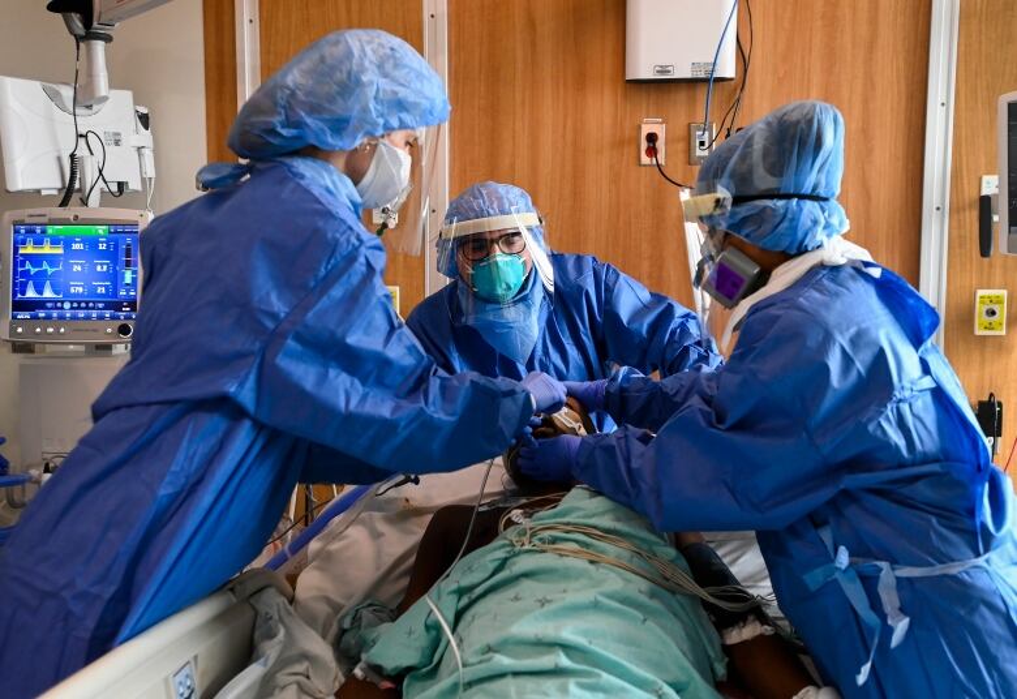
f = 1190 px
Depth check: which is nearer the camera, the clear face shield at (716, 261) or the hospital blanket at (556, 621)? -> The hospital blanket sits closer.
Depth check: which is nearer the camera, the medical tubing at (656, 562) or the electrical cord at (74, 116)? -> The medical tubing sits closer.
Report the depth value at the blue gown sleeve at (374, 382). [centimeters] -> Its depth is about 159.3 centimeters.
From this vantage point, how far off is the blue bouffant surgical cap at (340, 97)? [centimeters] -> Looks like 166.3 centimeters.
